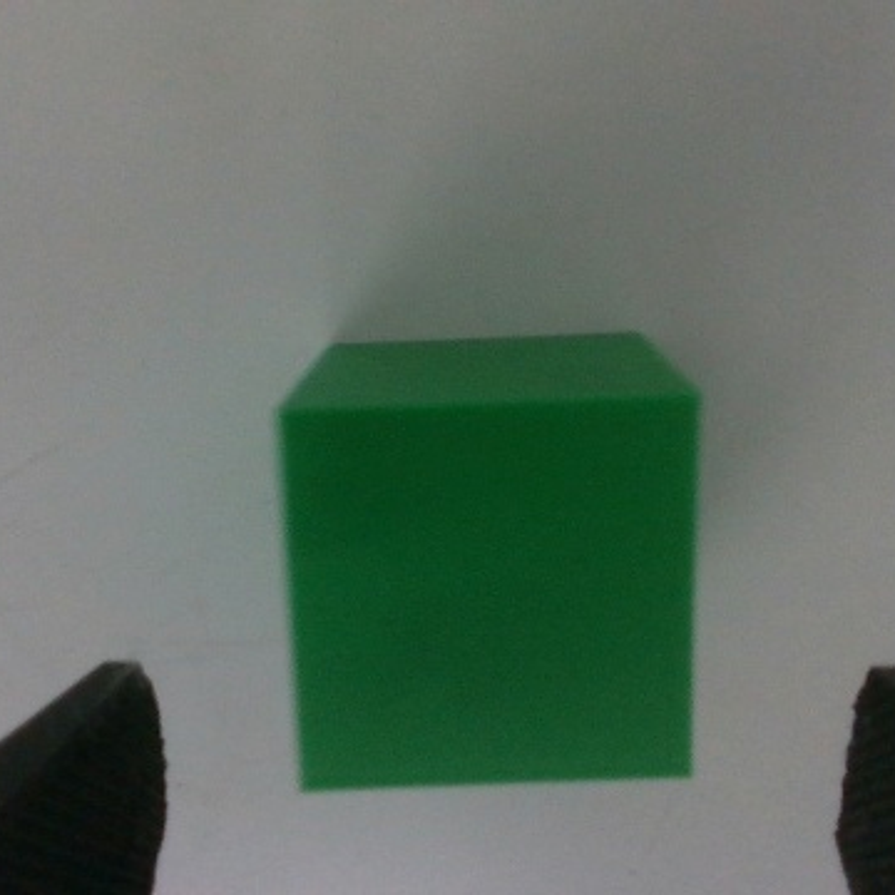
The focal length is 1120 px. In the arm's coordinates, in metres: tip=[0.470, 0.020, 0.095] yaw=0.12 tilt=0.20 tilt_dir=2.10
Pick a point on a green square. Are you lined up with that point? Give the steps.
Green square: at (486, 456)
Spot straight below the gripper: (512, 661)
Error right in the image ≈ -0.004 m
Error up in the image ≈ 0.027 m
Image right, in the arm's axes = (cos(yaw), sin(yaw)) = (cos(0.12), sin(0.12)) = (0.993, 0.120)
Image up, in the arm's axes = (-sin(yaw), cos(yaw)) = (-0.120, 0.993)
Move = error right × image right + error up × image up = -0.004 × (0.993, 0.120) + 0.027 × (-0.120, 0.993) = (-0.007, 0.026) m
New position = tip + move = (0.470, 0.020) + (-0.007, 0.026) = (0.463, 0.046) m
Length of the move = √((-0.007)² + 0.026²) = 0.027 m
Lined up (within 0.02 m)? 0.027 ≥ 0.02, so no
